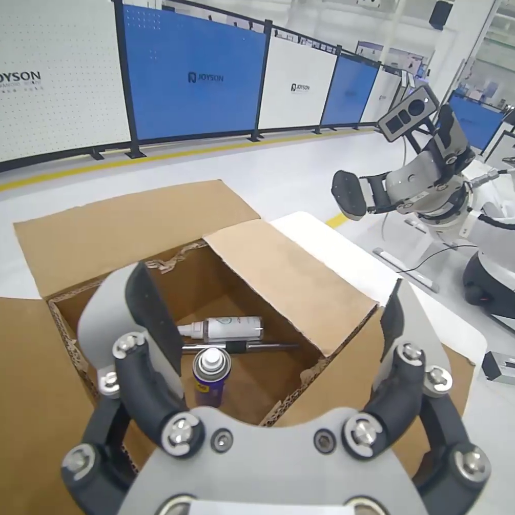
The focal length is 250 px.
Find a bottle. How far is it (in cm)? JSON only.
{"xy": [246, 327], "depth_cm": 40.1}
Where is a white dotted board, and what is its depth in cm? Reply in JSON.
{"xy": [62, 42], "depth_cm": 139.0}
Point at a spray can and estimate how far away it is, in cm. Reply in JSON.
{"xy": [212, 365], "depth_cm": 27.4}
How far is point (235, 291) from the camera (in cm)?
48.1
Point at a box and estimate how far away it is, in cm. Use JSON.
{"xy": [192, 254], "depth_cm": 34.9}
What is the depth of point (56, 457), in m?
0.15
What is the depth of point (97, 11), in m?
1.42
